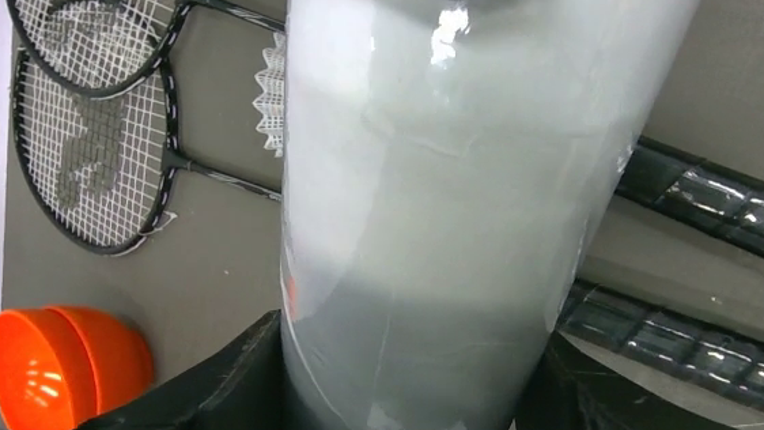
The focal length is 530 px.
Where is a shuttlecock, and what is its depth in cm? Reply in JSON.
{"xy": [271, 78], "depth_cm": 32.1}
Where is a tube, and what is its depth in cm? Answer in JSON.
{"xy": [464, 132], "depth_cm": 7.2}
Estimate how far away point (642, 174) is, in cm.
19.9
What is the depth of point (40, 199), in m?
0.477
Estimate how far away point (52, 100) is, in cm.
45.1
